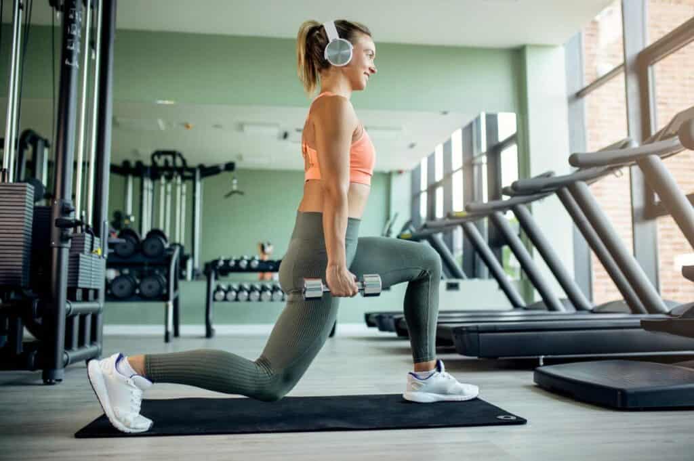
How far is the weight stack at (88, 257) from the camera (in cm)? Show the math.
Edge pixels: (87, 232), (86, 289)
True size ≈ 29.2 cm
Size in pixels = √((87 - 86)² + (289 - 232)²) = 57 px
Focal length ≈ 610 px
Depth = focal length · true size / size in pixels = 610 · 29.2 / 57 = 312.5 cm
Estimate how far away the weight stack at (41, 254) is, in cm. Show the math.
Edge pixels: (41, 205), (40, 293)
True size ≈ 41.1 cm
Size in pixels = √((41 - 40)² + (293 - 205)²) = 88 px
Depth = focal length · true size / size in pixels = 610 · 41.1 / 88 = 284.9 cm
